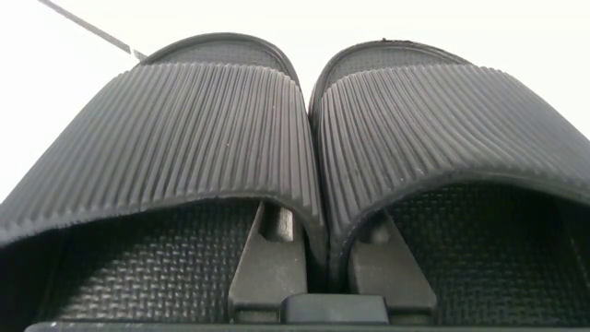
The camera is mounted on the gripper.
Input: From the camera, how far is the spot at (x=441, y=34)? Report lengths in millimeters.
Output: 369 mm
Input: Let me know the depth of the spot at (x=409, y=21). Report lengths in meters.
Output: 0.379 m
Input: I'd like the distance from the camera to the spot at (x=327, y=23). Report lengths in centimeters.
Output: 37.6 cm
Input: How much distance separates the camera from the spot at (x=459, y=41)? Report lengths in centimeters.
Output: 36.3 cm
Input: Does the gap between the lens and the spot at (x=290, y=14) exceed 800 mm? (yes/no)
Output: no
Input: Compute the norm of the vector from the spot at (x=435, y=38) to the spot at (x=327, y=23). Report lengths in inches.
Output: 5.3 in
